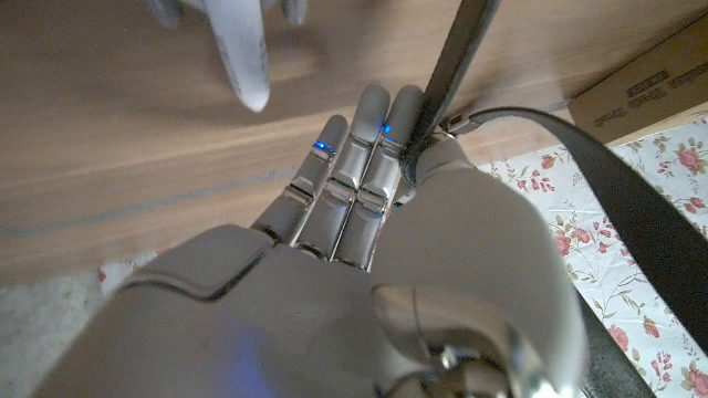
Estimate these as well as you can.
Relative to the camera, the point at (x=361, y=55) sits at a depth of 13.7 cm.
The point at (x=209, y=73) and the point at (x=642, y=91) sit about 39.5 cm from each other.
The scene depth at the point at (x=372, y=79) is 15.9 cm.
The point at (x=642, y=91) has a depth from the camera of 25.6 cm.
Comparing how far the point at (x=209, y=73) and the point at (x=154, y=129) are from the camera, the farther is the point at (x=154, y=129).
From the lens, the point at (x=132, y=94) is about 11.5 cm away.
Measured from the camera, the point at (x=623, y=142) is 29.7 cm away.
Measured point to point, the point at (x=623, y=142) and the point at (x=132, y=94) are 46.3 cm apart.
